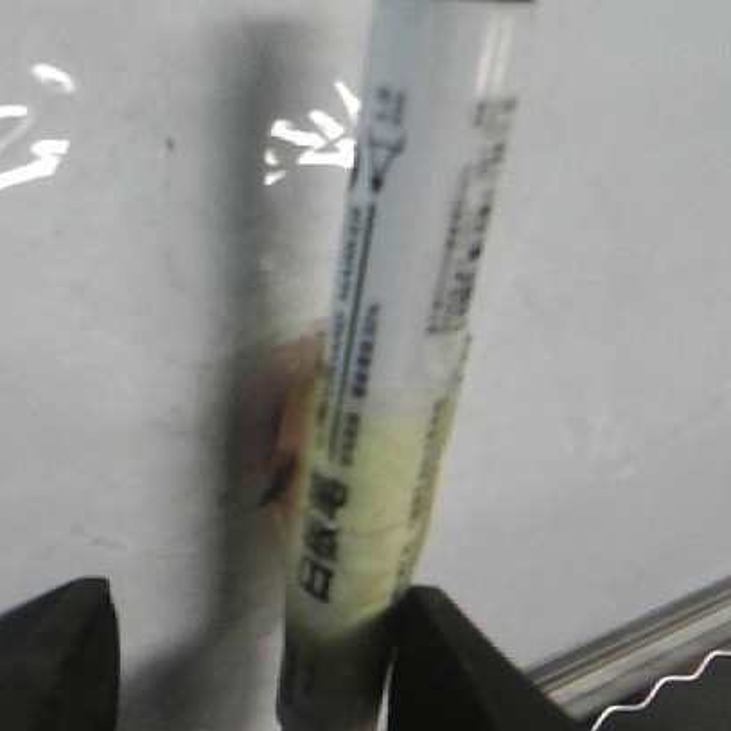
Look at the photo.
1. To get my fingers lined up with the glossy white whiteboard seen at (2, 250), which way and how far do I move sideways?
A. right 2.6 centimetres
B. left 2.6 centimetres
B.
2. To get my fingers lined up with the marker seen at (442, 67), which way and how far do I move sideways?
right 1.6 centimetres
